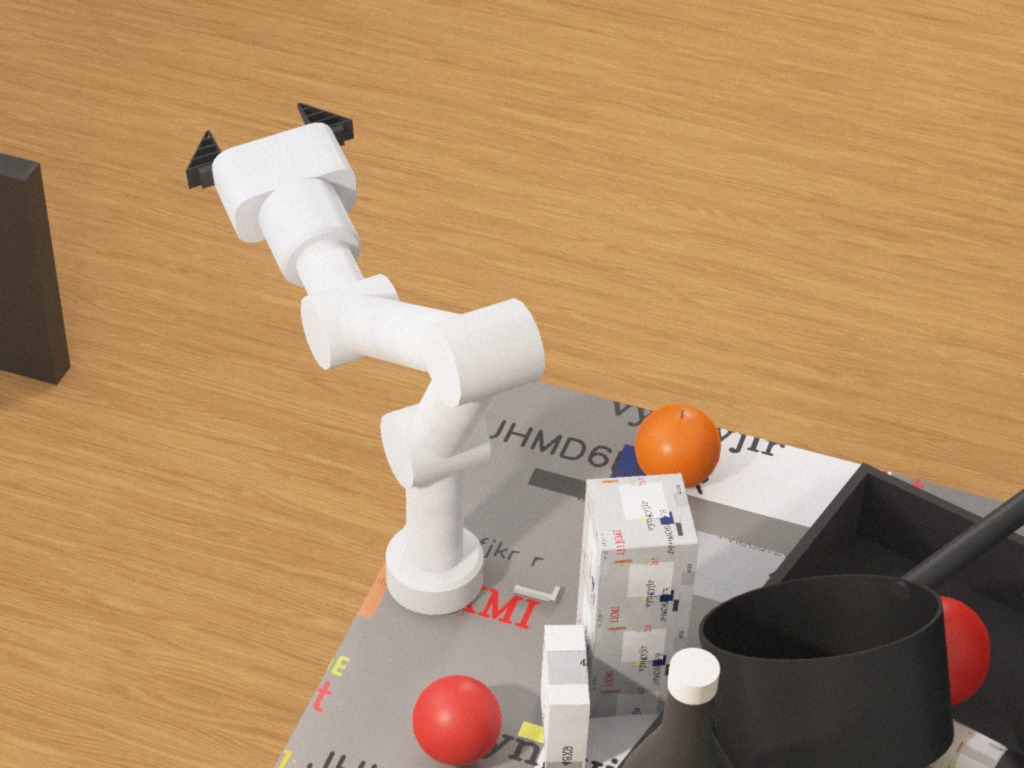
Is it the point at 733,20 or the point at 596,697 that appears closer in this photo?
the point at 596,697

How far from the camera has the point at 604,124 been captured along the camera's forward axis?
3.46 m

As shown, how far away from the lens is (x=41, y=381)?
117.18 inches

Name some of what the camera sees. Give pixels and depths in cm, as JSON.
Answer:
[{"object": "box", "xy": [565, 696], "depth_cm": 155.6}]

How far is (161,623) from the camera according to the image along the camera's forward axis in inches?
104.77

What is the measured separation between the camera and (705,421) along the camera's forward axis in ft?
5.91

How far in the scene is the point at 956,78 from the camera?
140.94 inches

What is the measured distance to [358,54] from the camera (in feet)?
11.75

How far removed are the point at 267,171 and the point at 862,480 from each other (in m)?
0.54

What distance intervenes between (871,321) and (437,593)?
1.56m

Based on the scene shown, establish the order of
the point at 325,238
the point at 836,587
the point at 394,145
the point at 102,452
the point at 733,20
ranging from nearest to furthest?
the point at 836,587
the point at 325,238
the point at 102,452
the point at 394,145
the point at 733,20

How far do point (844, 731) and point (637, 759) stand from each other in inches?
6.21

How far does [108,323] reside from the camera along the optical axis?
3069mm

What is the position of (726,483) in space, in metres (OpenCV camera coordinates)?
(0.183, 0.085, 1.835)

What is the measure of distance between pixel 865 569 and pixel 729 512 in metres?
0.12

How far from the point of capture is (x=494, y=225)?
10.689 feet

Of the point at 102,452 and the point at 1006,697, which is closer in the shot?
the point at 1006,697

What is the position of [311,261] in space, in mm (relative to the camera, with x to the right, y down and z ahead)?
(-159, -97, 1704)
